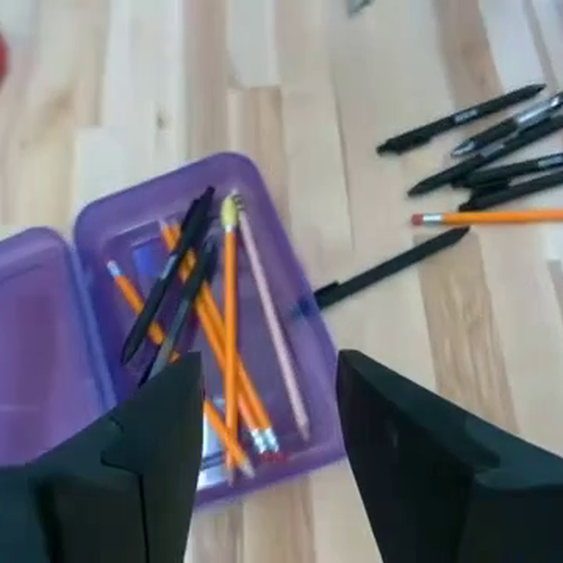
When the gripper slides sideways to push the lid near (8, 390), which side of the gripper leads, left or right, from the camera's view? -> left
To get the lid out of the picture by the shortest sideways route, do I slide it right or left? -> left
